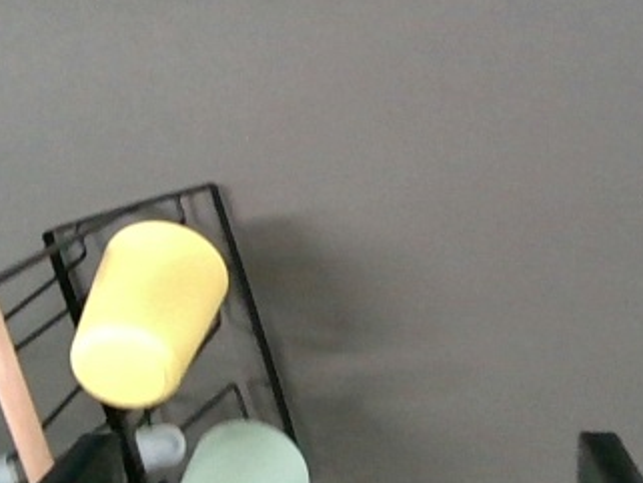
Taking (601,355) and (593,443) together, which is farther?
(601,355)

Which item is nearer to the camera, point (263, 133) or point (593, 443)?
point (593, 443)

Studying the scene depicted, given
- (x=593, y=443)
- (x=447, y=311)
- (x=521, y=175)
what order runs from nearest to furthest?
(x=593, y=443), (x=521, y=175), (x=447, y=311)

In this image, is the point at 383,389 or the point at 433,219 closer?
the point at 433,219

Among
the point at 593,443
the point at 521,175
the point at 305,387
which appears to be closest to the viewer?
the point at 593,443

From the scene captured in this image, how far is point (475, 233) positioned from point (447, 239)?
0.063 ft

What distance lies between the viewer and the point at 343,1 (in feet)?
1.598

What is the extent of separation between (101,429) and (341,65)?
1.063 ft

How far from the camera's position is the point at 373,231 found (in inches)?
20.66

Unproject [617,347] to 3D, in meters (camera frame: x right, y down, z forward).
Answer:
(0.200, 0.072, 0.514)

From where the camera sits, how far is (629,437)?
0.530 meters

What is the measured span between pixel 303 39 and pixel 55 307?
0.270 metres

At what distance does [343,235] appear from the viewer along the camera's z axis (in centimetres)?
53.0

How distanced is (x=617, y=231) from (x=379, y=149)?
0.165 meters

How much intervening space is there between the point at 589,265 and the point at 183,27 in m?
0.311

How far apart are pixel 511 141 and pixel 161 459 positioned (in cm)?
28.2

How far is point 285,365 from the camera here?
56.4 cm

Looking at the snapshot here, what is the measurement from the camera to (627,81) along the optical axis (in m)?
0.467

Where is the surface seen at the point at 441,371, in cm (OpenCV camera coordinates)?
(8.4, 9.0, 54.3)

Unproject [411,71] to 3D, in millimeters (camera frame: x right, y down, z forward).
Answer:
(58, -110, 491)

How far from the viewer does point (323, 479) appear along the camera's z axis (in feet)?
1.915

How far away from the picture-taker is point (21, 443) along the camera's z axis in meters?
0.417

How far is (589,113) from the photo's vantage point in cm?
47.7
